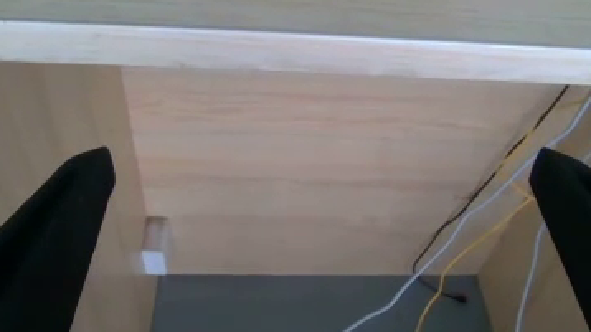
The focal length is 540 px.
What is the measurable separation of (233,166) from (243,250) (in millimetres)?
265

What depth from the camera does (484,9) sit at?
234mm

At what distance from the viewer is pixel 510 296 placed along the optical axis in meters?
1.150

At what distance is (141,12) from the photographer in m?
0.204

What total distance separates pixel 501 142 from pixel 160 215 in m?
0.669

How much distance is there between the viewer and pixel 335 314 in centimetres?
121.2

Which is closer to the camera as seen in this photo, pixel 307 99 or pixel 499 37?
pixel 499 37

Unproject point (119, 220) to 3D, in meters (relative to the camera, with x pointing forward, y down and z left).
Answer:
(0.863, 0.089, 0.284)

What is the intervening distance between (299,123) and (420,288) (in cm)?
56.5

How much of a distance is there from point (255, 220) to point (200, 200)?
0.124m

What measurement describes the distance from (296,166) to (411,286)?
0.468m

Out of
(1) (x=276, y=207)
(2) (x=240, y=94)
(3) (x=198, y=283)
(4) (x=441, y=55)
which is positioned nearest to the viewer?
(4) (x=441, y=55)

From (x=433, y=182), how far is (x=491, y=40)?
877 mm

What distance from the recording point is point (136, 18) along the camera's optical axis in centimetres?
19.9

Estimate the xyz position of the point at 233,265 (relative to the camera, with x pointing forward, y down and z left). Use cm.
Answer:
(122.6, 22.8, 14.3)

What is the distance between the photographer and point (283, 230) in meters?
1.145

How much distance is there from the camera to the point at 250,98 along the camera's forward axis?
2.932ft

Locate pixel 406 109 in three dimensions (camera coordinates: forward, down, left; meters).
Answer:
(0.933, -0.094, -0.189)

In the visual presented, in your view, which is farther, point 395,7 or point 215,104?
point 215,104

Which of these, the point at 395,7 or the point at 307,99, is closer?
the point at 395,7

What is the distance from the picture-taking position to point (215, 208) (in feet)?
3.555

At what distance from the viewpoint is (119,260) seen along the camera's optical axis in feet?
2.849

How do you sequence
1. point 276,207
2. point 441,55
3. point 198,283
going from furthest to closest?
point 198,283 → point 276,207 → point 441,55
